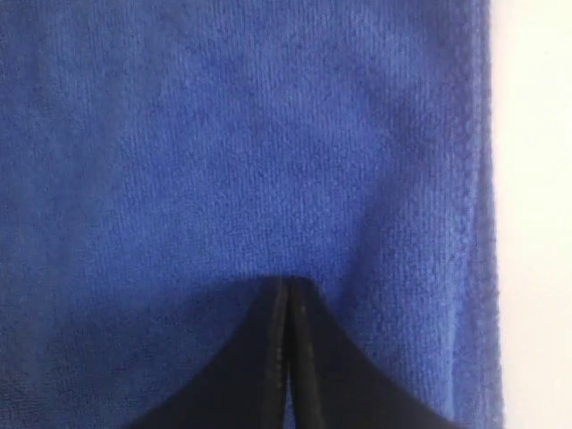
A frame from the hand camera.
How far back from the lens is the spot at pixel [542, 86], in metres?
0.105
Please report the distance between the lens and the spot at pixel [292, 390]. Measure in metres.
0.099
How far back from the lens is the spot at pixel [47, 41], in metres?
0.114
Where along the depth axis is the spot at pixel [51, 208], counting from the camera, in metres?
0.118
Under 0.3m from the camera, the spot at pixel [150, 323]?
Yes.
